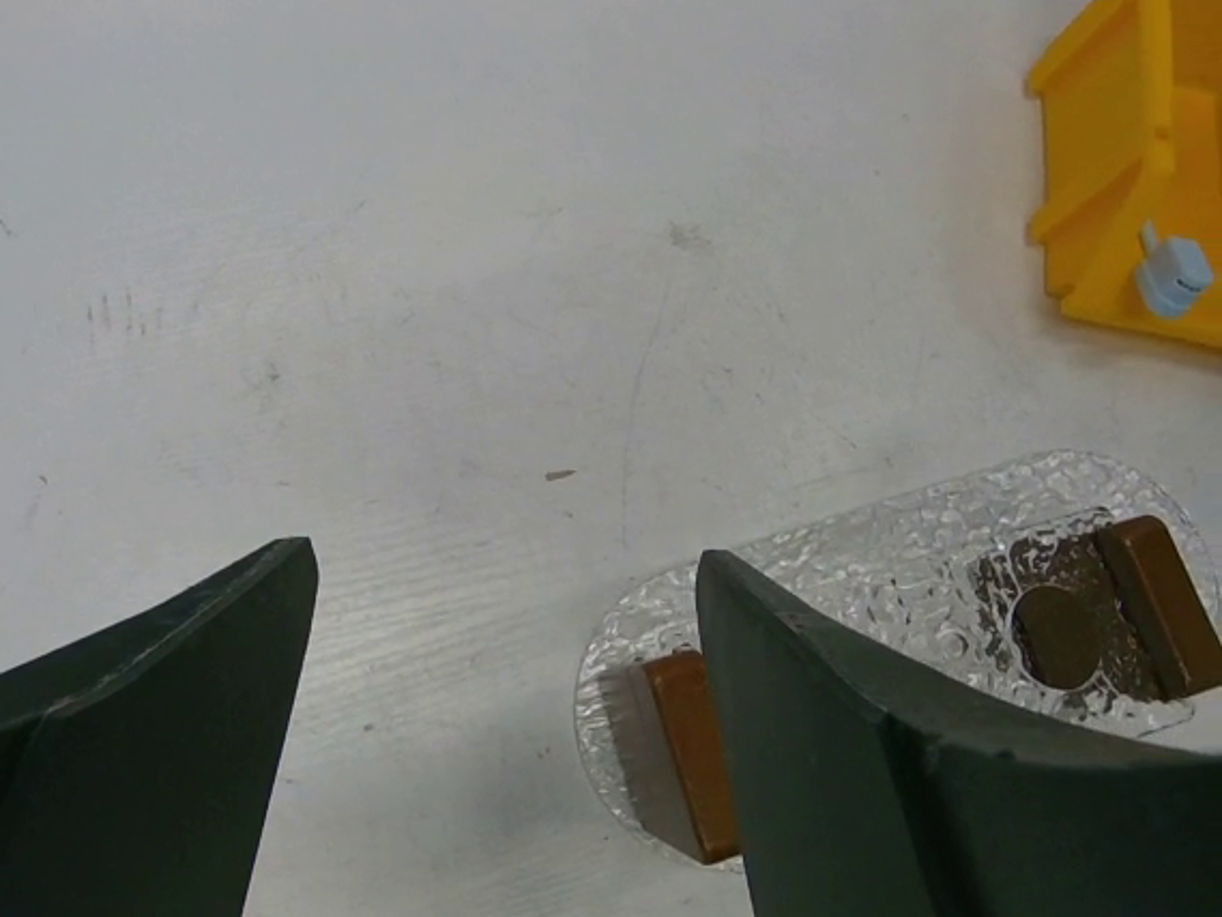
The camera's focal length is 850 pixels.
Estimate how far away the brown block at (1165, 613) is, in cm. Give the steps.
Real span ~ 5.7 cm
Edges: (1123, 522), (1201, 689)
Span in the image = sqrt((1201 - 1123)**2 + (689 - 522)**2) = 184 px
Depth = focal length * real span / span in the image = 850 * 5.7 / 184 = 26.3 cm
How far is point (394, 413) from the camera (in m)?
0.349
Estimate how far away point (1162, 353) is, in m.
0.403
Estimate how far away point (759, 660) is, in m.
0.107
